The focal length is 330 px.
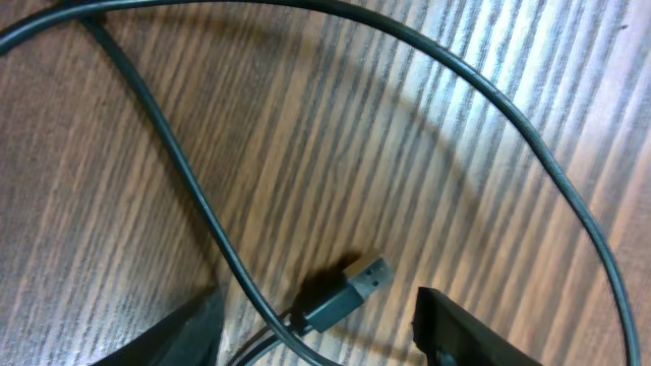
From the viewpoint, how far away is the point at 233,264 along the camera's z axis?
90mm

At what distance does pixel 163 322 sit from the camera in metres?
0.069

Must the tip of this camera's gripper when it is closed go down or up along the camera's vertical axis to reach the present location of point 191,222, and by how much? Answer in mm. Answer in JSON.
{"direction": "up", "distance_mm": 24}

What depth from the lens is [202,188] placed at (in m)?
0.092

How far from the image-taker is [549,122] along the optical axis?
117mm

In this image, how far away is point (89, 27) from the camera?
0.080 m

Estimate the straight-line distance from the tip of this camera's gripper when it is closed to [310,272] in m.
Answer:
0.011

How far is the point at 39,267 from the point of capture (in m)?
0.085

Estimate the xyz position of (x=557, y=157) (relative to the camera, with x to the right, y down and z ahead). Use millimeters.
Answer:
(86, -9, 120)

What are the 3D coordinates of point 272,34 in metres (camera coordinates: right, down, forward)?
(-0.014, -0.041, 0.091)

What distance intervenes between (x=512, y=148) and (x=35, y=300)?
15.1cm

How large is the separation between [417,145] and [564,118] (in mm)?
59

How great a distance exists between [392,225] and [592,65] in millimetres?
94

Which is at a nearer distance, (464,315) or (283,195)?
(464,315)

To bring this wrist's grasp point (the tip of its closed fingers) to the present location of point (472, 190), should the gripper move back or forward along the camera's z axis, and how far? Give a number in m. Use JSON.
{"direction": "forward", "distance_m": 0.018}

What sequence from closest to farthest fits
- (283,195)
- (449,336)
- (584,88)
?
(449,336), (283,195), (584,88)

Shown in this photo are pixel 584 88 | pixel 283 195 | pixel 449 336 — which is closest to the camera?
pixel 449 336

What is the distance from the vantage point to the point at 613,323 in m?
0.139

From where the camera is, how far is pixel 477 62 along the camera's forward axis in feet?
0.351

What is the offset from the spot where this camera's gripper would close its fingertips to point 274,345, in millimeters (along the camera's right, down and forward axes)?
(-15, 16, 8)

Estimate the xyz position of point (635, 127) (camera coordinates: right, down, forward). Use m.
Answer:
(0.121, -0.021, 0.127)

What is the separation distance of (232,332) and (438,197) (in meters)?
0.079

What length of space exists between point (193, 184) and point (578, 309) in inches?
6.10

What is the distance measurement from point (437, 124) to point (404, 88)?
0.054ft

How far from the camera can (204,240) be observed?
94 millimetres

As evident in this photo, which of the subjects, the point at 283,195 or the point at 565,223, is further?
the point at 565,223

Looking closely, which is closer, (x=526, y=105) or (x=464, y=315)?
(x=464, y=315)
